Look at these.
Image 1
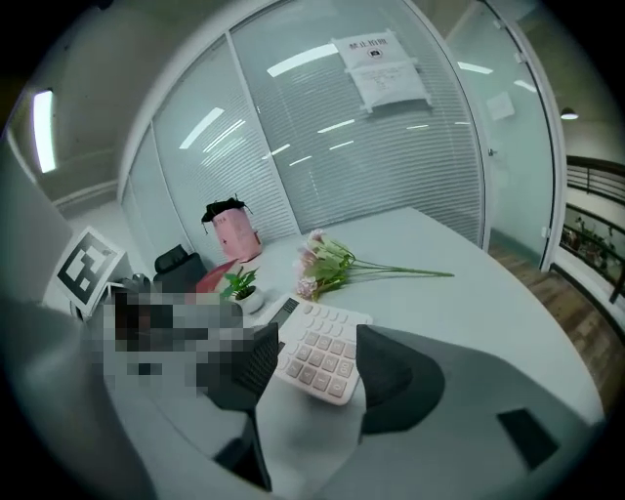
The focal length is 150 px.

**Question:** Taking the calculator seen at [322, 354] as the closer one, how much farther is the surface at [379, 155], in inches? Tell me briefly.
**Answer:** Around 18.2 inches deeper.

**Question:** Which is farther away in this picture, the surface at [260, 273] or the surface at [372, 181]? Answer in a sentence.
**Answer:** That would be the surface at [372, 181].

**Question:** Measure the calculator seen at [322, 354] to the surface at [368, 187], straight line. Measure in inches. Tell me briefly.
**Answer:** 29.8 inches or so.

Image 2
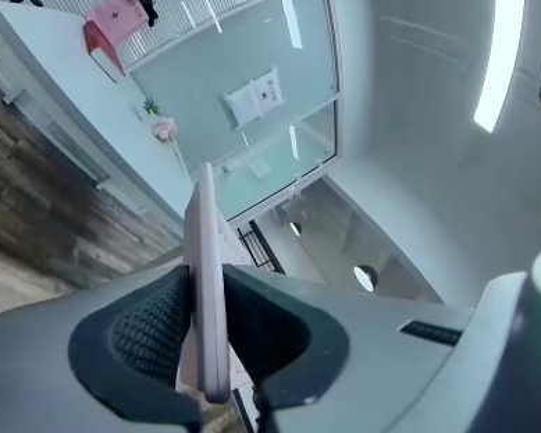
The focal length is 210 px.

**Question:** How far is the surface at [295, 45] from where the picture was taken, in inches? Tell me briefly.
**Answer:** Maybe 55.7 inches.

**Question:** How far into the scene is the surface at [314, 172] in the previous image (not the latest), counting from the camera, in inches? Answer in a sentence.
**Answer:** That's 28.5 inches.

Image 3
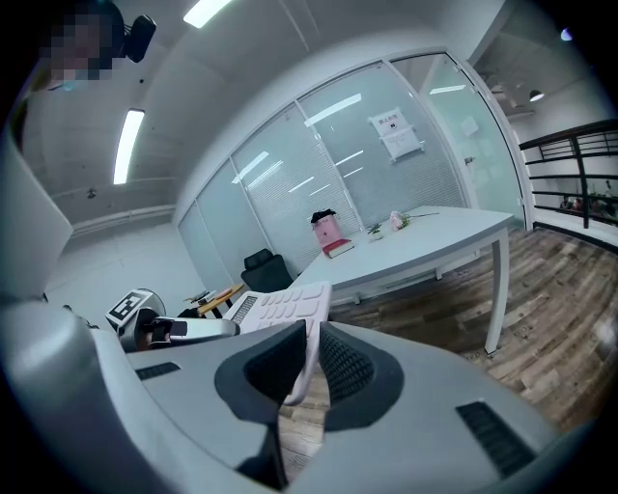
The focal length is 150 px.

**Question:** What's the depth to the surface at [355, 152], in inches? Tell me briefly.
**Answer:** Depth: 50.1 inches.

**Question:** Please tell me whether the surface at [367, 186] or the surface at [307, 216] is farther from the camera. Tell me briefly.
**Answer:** The surface at [307, 216].

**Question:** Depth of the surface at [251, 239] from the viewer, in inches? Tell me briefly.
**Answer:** Roughly 76.8 inches from the viewpoint.

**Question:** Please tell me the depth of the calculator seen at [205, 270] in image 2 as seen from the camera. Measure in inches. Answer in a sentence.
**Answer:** It's 3.8 inches away.

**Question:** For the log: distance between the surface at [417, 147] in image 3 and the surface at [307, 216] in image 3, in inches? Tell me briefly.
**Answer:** approx 53.3 inches

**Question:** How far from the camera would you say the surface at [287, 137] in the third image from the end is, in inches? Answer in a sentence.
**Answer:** The camera is 26.3 inches from the surface at [287, 137] in the third image from the end.

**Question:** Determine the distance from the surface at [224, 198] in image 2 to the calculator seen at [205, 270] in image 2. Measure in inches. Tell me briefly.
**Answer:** Looks like 97.0 inches.

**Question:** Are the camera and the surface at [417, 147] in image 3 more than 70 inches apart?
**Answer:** nope

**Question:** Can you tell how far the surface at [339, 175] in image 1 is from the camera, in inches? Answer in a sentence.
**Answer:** I'd say 27.8 inches.

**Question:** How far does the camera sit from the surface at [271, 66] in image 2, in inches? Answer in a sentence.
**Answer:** I'd estimate 57.2 inches.

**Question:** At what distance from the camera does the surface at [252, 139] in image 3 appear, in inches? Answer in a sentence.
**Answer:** The camera is 61.4 inches from the surface at [252, 139] in image 3.

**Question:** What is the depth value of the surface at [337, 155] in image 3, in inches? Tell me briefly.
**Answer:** 52.5 inches or so.

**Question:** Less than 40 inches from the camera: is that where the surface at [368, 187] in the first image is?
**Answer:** yep

